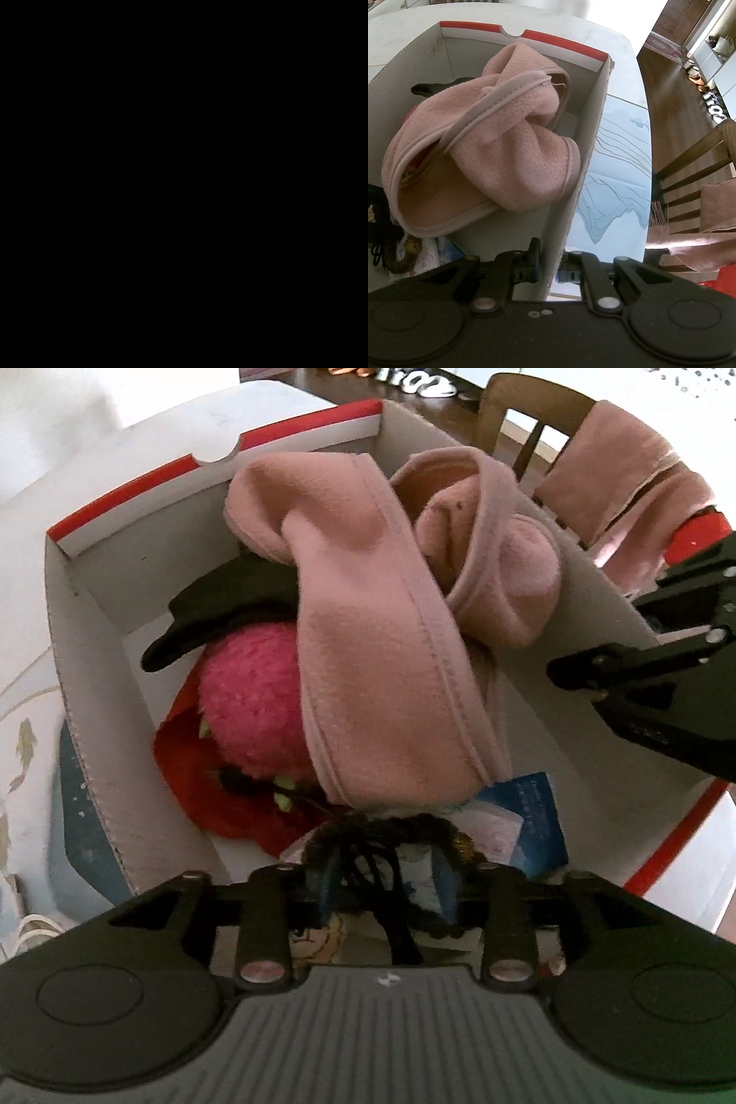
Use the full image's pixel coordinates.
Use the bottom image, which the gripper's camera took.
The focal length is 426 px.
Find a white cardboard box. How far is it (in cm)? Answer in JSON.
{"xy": [86, 685], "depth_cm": 13.8}
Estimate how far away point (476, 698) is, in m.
0.11
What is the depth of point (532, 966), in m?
0.06
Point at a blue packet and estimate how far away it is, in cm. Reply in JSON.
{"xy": [528, 815], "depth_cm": 18.6}
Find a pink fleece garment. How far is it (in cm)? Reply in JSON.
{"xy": [381, 651], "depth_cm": 12.0}
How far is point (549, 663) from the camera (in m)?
0.21
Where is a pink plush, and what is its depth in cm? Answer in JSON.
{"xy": [256, 702], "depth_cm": 14.8}
